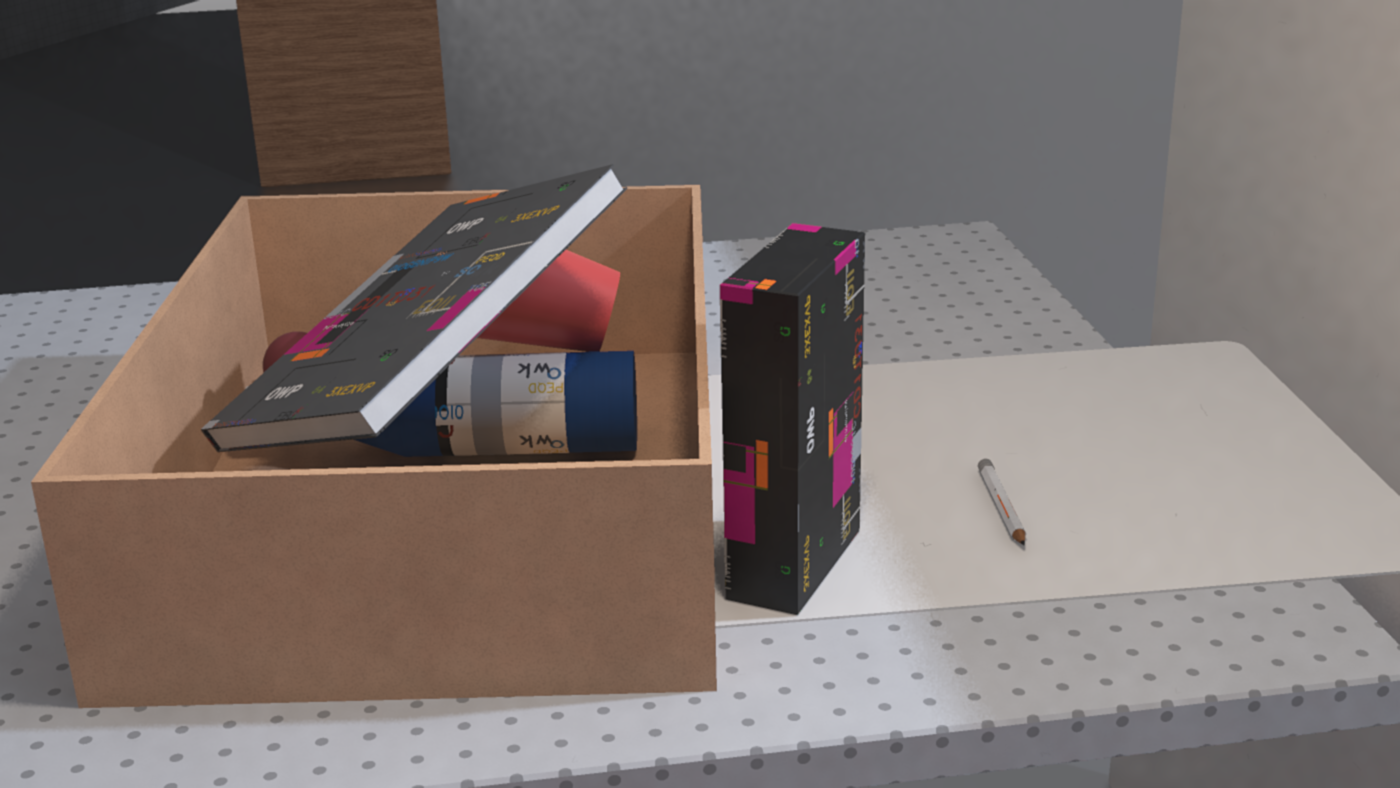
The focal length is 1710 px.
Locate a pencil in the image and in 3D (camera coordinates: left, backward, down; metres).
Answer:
(1002,500), at (-0.168, -0.945, 0.059)

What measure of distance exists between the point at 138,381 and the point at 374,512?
0.200 m

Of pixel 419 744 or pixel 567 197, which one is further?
pixel 567 197

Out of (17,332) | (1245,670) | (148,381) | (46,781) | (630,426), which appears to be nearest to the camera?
(46,781)

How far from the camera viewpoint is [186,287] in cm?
97.1

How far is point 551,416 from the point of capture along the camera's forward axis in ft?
3.249

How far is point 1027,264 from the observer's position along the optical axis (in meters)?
1.306

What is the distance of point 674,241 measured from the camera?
3.691 ft

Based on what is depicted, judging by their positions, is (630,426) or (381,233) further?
(381,233)

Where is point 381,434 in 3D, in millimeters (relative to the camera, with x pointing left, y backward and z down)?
(186, -998, 24)

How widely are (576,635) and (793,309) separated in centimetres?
18.1

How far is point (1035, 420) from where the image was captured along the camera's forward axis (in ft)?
3.459

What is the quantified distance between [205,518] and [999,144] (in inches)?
121.19

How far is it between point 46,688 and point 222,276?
314 millimetres

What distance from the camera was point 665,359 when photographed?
1.149 meters

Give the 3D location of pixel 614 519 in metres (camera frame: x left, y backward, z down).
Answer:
(0.038, -0.762, 0.056)

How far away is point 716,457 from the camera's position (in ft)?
3.341

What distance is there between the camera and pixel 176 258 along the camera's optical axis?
3122 mm

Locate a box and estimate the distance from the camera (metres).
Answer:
(791, 413), 0.811 metres
